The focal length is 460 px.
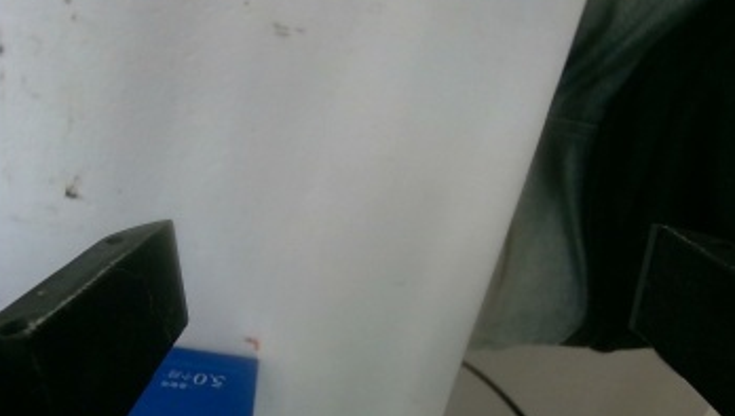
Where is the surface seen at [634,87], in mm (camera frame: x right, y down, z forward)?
(211, -95, 366)

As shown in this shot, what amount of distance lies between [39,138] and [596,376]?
4.725ft

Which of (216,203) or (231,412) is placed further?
(216,203)

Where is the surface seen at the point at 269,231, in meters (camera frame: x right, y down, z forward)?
(-0.059, 0.014, 0.274)

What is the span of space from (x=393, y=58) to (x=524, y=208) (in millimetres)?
226

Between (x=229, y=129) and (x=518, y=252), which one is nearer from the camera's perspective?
(x=229, y=129)

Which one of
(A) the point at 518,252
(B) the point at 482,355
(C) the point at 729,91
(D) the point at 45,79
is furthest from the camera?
(B) the point at 482,355

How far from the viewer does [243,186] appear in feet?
0.865

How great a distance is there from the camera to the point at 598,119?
1.280 ft

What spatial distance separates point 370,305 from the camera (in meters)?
0.301

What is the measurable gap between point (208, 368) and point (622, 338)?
386mm

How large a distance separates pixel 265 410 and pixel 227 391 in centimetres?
6.8

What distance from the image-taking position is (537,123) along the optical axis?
28.3cm

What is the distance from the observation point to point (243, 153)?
0.258 m

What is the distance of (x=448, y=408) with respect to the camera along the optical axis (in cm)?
124.6

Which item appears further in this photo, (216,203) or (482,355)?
(482,355)

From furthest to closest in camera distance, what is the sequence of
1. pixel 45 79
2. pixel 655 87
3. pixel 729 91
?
1. pixel 655 87
2. pixel 729 91
3. pixel 45 79

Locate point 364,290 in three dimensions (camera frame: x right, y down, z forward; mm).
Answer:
(-2, 54, 297)

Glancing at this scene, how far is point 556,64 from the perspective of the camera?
0.899 feet

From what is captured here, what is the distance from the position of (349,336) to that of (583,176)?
9.71 inches

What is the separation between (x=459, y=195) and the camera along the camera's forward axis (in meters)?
0.289

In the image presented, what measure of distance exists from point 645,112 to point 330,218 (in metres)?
0.258

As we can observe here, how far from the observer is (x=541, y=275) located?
42.1cm
